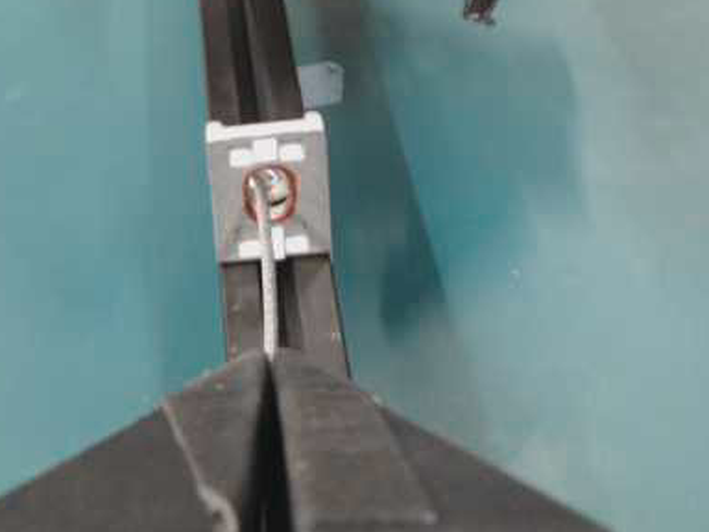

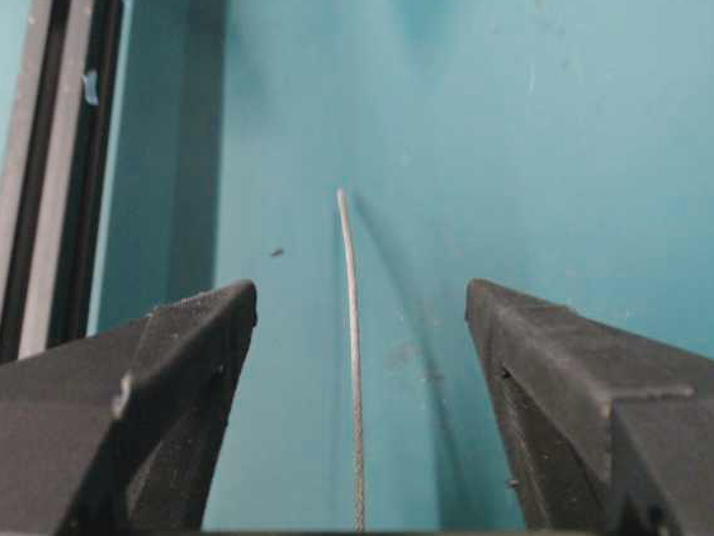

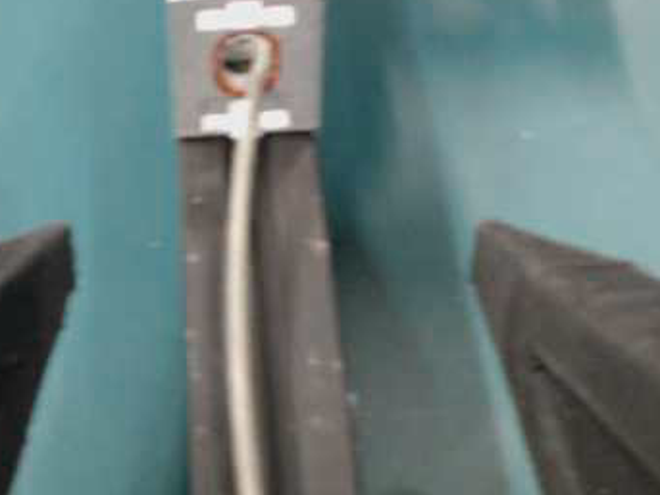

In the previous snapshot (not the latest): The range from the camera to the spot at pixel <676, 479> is 8cm.
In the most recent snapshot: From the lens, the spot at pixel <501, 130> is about 23cm away.
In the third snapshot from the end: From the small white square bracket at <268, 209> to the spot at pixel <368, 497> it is 10cm.
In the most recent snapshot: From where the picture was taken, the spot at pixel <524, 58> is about 24cm away.
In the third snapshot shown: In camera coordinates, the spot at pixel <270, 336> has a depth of 16cm.
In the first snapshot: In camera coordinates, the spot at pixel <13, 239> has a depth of 27cm.
